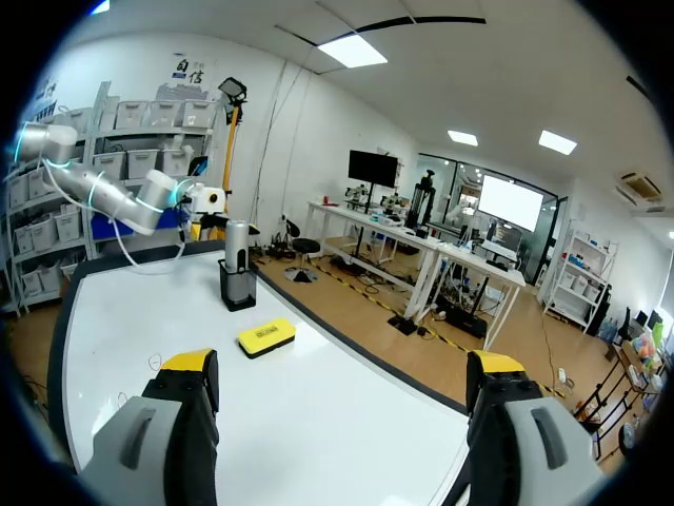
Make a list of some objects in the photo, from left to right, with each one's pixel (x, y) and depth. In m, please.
1. silver cylinder: [237, 231]; 0.408 m
2. black square holder: [246, 280]; 0.446 m
3. yellow whiteboard eraser: [256, 342]; 0.348 m
4. black stool: [303, 247]; 2.147 m
5. black monitor: [380, 170]; 2.324 m
6. white projection screen: [503, 199]; 1.555 m
7. black monitor: [506, 235]; 1.653 m
8. white workbench: [513, 279]; 1.274 m

